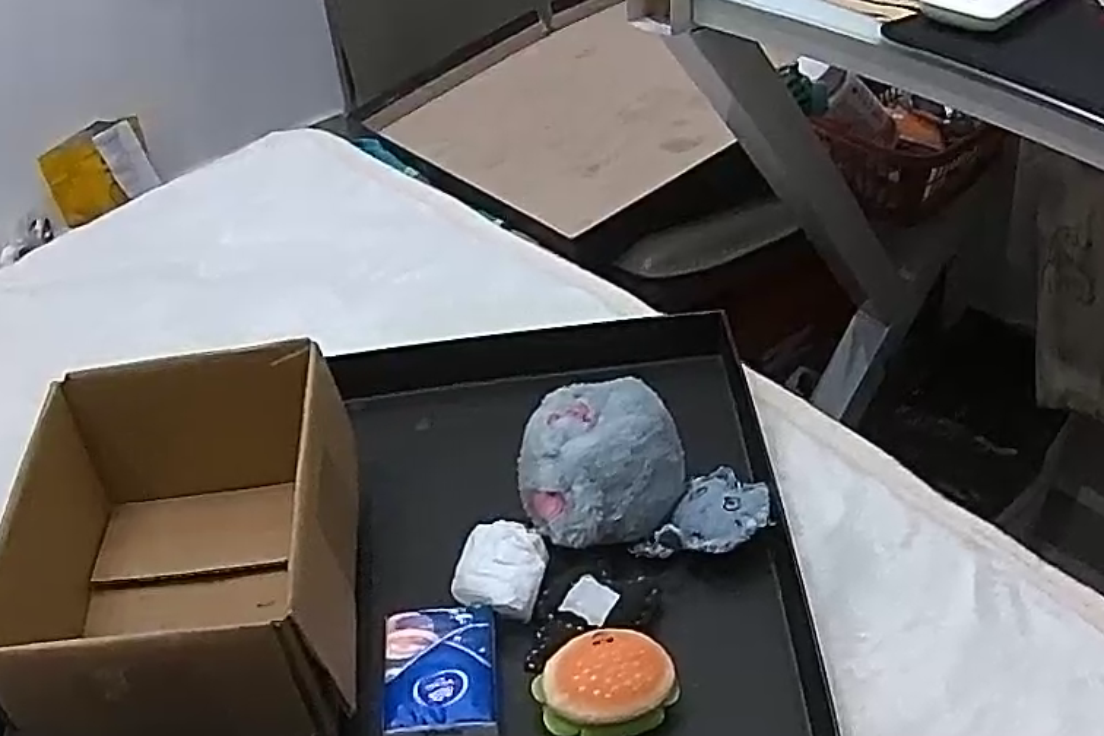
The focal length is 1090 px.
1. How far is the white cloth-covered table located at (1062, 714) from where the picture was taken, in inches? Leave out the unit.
16.9
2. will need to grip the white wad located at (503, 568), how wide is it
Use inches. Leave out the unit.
1.7
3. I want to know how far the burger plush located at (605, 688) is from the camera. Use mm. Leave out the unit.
454
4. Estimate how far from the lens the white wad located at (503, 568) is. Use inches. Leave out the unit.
20.1
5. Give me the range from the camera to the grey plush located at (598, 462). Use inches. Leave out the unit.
20.1
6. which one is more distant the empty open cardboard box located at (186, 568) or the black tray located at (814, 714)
empty open cardboard box
